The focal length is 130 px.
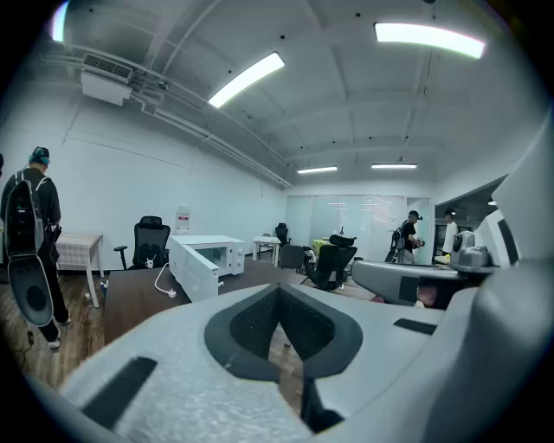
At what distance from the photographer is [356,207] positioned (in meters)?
4.11

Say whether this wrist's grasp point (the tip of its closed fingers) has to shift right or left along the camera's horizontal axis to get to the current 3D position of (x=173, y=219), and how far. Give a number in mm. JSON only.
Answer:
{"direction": "left", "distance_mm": 2044}

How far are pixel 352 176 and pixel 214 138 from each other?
175.61 inches

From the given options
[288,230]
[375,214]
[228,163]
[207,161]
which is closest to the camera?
[207,161]

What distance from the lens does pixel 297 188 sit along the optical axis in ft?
17.43

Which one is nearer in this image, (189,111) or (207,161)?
(189,111)

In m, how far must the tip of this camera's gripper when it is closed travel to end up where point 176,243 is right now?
0.81

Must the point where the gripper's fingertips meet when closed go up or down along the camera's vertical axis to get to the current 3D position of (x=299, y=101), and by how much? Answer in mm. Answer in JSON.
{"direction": "up", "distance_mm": 2609}

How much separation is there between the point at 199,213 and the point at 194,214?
0.13m

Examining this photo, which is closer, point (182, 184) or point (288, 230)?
point (182, 184)

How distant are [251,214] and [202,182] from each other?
175.0cm

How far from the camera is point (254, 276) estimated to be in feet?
3.07

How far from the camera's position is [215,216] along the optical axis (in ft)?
9.87

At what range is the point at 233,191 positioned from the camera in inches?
134.48

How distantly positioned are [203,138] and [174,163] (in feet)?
2.54

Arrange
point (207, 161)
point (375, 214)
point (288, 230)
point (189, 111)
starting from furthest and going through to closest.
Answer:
point (288, 230), point (375, 214), point (207, 161), point (189, 111)

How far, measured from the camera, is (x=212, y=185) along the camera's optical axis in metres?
2.88

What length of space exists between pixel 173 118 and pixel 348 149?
13.826 ft

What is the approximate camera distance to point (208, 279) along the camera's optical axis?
39.6 centimetres

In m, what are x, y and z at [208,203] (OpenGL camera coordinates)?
(-1.602, 0.369, -2.817)

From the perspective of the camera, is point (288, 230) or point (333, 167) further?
point (288, 230)

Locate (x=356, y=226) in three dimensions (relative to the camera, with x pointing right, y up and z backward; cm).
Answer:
(268.1, -22.6, -405.5)

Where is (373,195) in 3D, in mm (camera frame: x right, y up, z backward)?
(3266, 835, -3826)

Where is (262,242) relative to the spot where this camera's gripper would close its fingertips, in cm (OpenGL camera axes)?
(-31.7, -43.7, -262.2)

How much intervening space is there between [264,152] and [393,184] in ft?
14.71

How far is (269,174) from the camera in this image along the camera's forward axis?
407.3 centimetres

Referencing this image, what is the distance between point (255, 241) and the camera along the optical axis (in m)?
2.75
